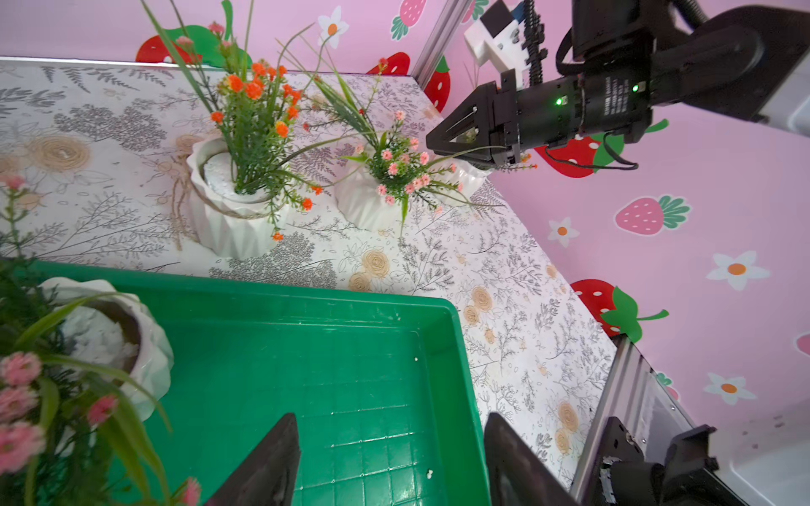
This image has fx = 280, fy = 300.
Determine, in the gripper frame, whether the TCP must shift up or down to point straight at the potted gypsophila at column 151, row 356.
Down.
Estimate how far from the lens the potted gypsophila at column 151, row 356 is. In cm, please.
17.5 centimetres.
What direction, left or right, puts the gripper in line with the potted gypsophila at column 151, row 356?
Left.
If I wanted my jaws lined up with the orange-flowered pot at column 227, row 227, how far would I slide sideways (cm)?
Left by 14.9 centimetres.
